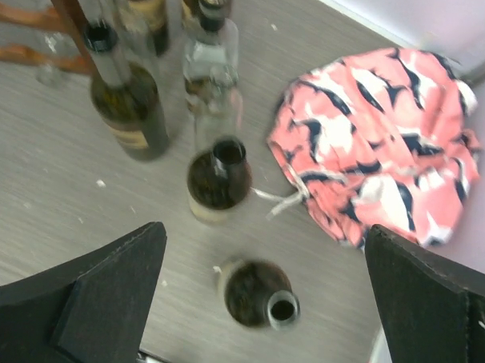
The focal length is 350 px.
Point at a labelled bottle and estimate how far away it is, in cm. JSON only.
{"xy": [125, 97], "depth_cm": 36.1}
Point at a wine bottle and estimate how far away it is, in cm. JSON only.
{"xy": [210, 51], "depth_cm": 40.1}
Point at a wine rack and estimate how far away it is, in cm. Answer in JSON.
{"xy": [62, 18], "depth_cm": 41.7}
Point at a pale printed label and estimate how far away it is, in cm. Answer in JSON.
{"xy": [151, 7], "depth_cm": 47.4}
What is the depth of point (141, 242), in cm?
12.1
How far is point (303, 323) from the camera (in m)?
0.561
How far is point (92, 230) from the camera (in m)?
0.526
